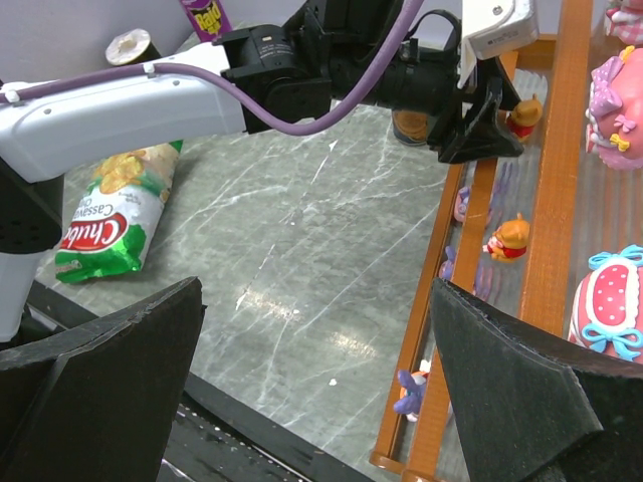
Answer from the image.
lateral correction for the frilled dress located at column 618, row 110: right
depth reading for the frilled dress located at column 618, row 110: 19.3 centimetres
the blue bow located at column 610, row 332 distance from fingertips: 11.0 centimetres
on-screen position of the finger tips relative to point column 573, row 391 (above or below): above
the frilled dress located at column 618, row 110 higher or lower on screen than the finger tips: higher
